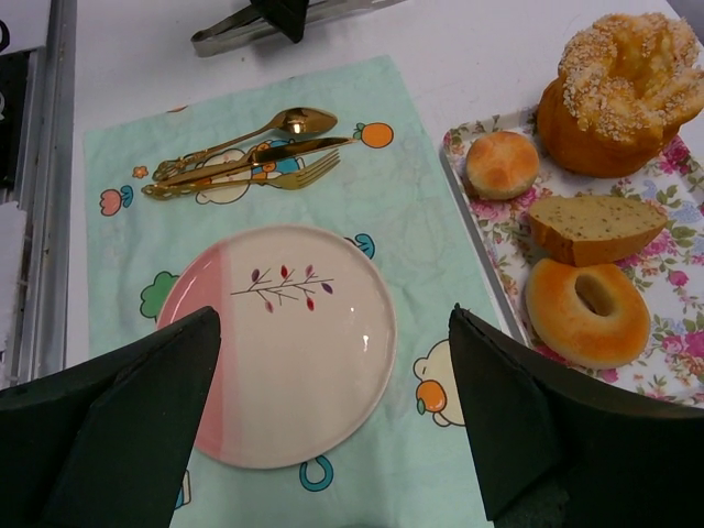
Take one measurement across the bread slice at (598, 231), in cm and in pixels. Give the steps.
Physical span ≈ 10.0 cm
Edges: (531, 231), (660, 231)
Apparent span = 660 − 531 = 129 px
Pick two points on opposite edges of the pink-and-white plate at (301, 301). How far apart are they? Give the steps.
Physical span ≈ 20.7 cm
Edges: (248, 231), (319, 454)
Apparent span = √((319 − 248)² + (454 − 231)²) = 234 px
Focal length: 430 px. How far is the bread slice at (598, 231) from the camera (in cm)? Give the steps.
Distance from the camera = focal length × physical span ÷ apparent span = 430 × 10.0 ÷ 129 = 33.3 cm
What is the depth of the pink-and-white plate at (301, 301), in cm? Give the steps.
Distance from the camera = focal length × physical span ÷ apparent span = 430 × 20.7 ÷ 234 = 38.0 cm
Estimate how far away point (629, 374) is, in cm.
33.6
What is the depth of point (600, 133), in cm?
34.3
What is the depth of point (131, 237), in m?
0.425
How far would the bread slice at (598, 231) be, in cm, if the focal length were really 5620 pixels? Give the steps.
Distance from the camera = focal length × physical span ÷ apparent span = 5620 × 10.0 ÷ 129 = 435.7 cm
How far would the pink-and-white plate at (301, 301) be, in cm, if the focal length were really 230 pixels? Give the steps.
Distance from the camera = focal length × physical span ÷ apparent span = 230 × 20.7 ÷ 234 = 20.3 cm
